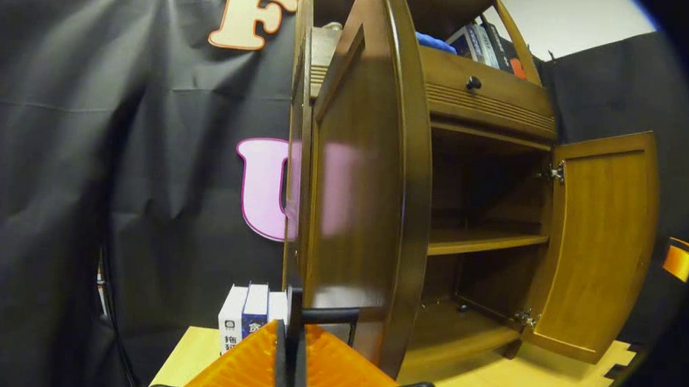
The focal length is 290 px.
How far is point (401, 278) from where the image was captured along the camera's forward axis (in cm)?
16.1

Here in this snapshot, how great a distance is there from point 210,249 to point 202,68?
0.560 meters

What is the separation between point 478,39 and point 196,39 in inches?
31.08

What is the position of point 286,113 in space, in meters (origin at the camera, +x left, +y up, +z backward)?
(0.149, 0.245, -0.732)

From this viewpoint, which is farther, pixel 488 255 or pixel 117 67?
pixel 488 255

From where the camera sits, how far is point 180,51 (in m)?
0.598

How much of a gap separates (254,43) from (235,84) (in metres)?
0.165

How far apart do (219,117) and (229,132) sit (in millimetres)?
54

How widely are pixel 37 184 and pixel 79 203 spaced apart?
10.1 cm

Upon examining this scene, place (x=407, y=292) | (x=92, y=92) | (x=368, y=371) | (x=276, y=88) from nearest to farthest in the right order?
(x=368, y=371) < (x=407, y=292) < (x=92, y=92) < (x=276, y=88)

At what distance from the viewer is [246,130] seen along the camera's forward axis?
27.59 inches

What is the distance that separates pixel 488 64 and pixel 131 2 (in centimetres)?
93.4

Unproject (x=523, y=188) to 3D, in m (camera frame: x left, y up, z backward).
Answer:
(-0.448, 0.012, -0.602)

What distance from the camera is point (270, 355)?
0.097m

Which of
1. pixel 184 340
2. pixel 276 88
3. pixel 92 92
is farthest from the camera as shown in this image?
pixel 276 88

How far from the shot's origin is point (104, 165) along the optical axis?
40.0 centimetres

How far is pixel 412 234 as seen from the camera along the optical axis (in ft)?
0.531

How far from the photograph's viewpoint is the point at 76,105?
0.320 meters

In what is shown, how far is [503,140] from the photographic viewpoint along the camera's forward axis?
46.6cm

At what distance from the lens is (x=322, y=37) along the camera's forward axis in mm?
372

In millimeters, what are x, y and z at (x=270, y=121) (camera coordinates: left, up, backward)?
(192, 219, -719)

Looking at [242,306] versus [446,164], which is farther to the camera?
[446,164]

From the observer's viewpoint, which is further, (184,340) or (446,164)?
(446,164)
